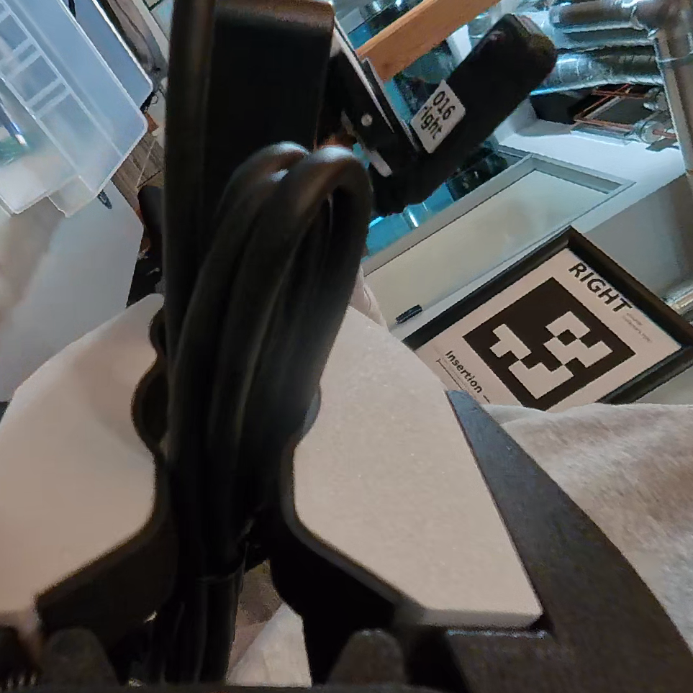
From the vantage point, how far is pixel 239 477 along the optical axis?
0.283 feet

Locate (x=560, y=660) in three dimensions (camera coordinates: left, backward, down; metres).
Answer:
(-0.020, -0.065, 0.032)

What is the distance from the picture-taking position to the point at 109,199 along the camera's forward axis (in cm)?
54.2

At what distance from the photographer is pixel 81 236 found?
0.414 metres

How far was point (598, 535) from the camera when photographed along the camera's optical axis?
0.261 feet

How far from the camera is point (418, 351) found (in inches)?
35.96

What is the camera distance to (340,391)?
97 mm

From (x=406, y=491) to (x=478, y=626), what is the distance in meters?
0.019

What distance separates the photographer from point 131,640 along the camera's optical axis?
108mm

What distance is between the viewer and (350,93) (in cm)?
29.4

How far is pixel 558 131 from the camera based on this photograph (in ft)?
13.883

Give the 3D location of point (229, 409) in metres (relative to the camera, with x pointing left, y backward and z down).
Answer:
(0.017, -0.077, 0.008)

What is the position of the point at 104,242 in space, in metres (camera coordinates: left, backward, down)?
(0.206, -0.454, -0.087)
